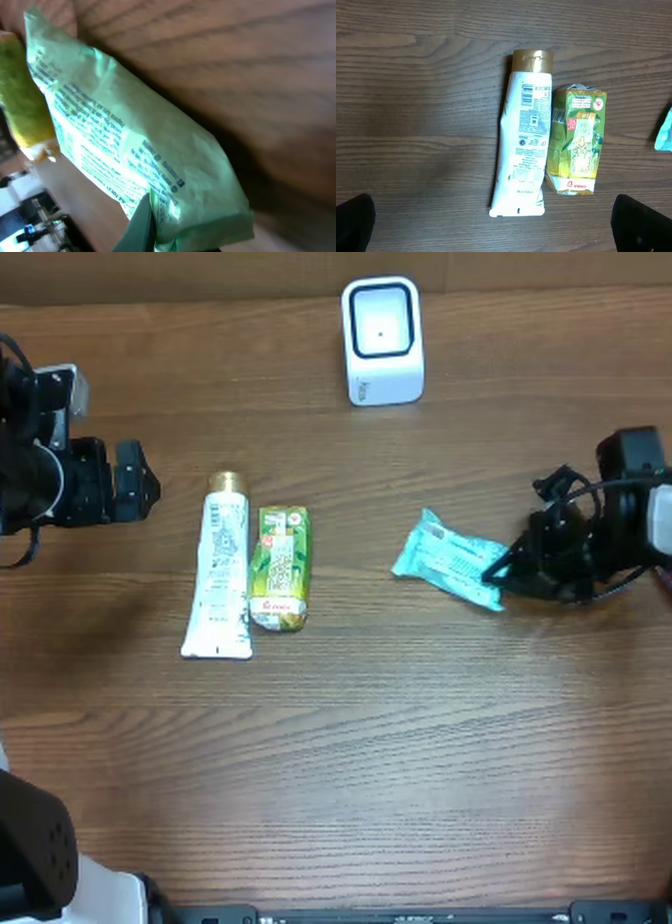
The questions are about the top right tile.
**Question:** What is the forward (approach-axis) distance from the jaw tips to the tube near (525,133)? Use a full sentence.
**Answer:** Projected onto the approach axis, the distance from the fingertips to the tube near (525,133) comes to 169 mm.

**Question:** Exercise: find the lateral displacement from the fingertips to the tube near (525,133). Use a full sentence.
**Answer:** The left/right displacement of the tube near (525,133) relative to the tool tip is 43 mm to the right.

